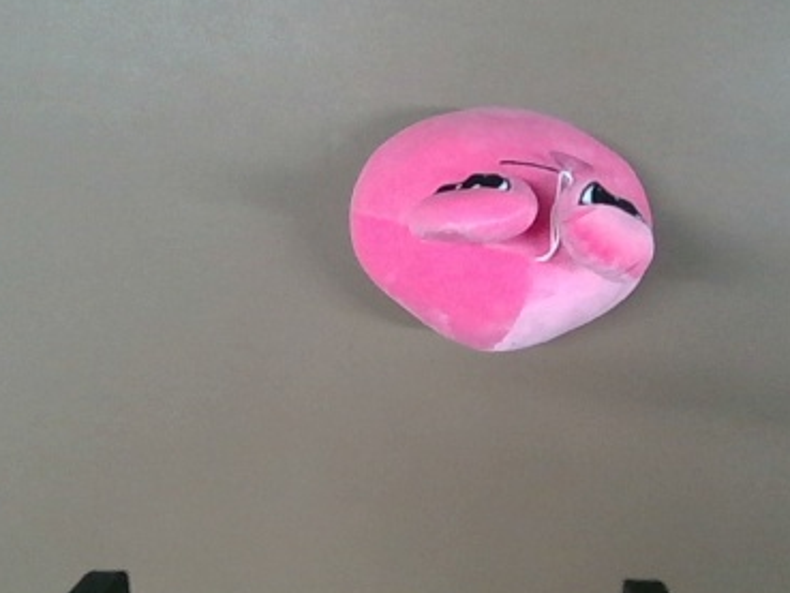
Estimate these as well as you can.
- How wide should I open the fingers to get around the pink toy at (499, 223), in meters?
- 0.172 meters
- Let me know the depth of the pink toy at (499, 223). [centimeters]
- 39.7 centimeters
